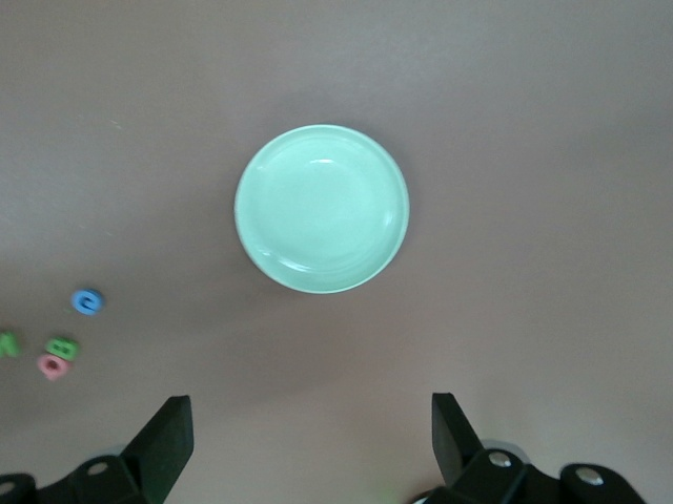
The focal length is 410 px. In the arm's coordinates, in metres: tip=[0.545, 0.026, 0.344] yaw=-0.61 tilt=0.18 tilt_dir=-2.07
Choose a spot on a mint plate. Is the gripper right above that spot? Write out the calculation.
Mint plate: pixel (322, 208)
Going straight down, the gripper lands at: (320, 219)
Offset right in the picture ≈ 0.002 m
Offset up in the picture ≈ 0.014 m
Picture right, in the arm's axes = (cos(yaw), sin(yaw)) = (cos(-0.61), sin(-0.61)) = (0.820, -0.573)
Picture up, in the arm's axes = (-sin(yaw), cos(yaw)) = (0.573, 0.820)
Move = offset right × picture right + offset up × picture up = 0.002 × (0.820, -0.573) + 0.014 × (0.573, 0.820) = (0.010, 0.010) m
Target = tip + move = (0.545, 0.026) + (0.010, 0.010) = (0.555, 0.036) m
Length of the move = √(0.010² + 0.010²) = 0.014 m
Lined up (within 0.02 m)? 0.014 < 0.02, so yes
